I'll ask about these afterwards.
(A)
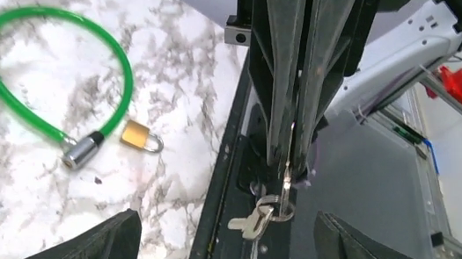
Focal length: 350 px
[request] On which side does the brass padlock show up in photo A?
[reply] Left
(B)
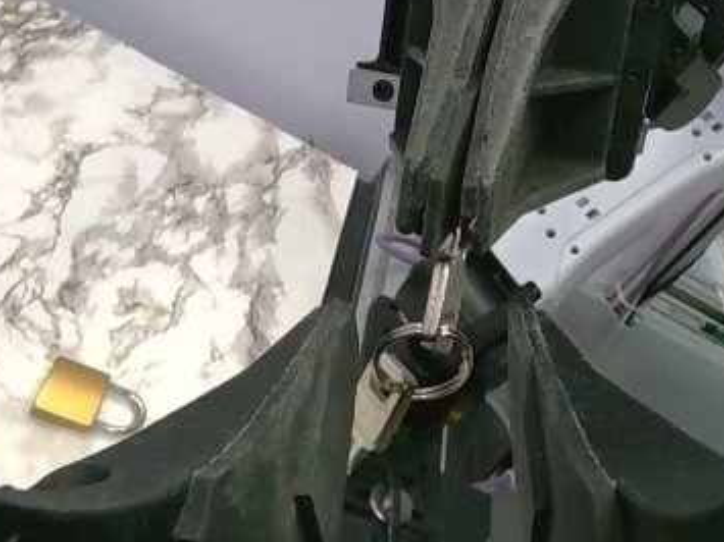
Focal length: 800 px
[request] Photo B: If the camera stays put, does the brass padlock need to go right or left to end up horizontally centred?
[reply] Right
